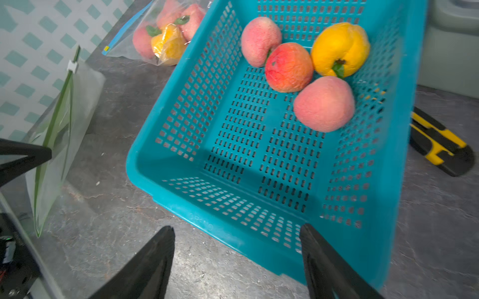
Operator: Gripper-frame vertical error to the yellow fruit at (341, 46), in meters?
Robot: 0.098 m up
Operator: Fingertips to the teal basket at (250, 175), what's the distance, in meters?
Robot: 0.170 m
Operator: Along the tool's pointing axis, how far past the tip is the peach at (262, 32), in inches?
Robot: 10.2 in
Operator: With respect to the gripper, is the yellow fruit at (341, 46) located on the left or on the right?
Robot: Right
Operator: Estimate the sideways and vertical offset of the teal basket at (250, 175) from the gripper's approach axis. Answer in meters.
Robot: 0.021 m to the right, 0.070 m down
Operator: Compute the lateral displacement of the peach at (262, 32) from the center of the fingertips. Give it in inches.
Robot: 1.6 in to the right
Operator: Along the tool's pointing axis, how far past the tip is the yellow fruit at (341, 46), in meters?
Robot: 0.201 m
